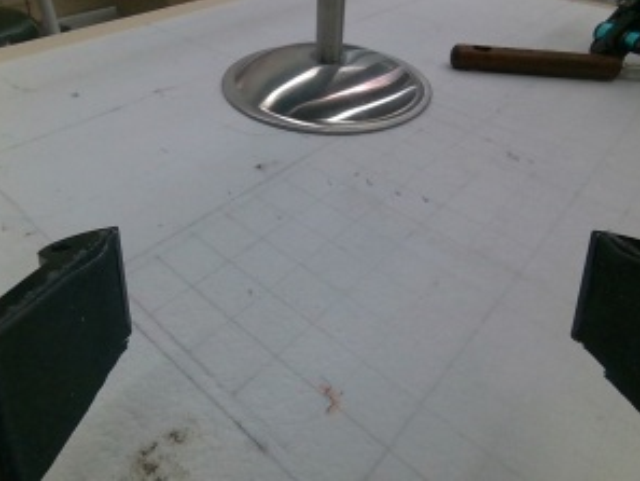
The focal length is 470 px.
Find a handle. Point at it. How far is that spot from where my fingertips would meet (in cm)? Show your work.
Where the fingertips would meet: at (343, 253), depth ≈ 11.4 cm
Handle: at (537, 61), depth ≈ 36.9 cm
Ahead = object depth − fingertip depth = 36.9 − 11.4 = 25.5 cm
Right of the fingertips ≈ 17.5 cm
Down from the fingertips ≈ -13.5 cm
Distance = √(ahead² + right² + down²) = √(25.5² + 17.5² + (-13.5)²) = 33.7 cm
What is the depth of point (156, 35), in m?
0.42
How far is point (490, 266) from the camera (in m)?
0.20
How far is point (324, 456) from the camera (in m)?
0.14
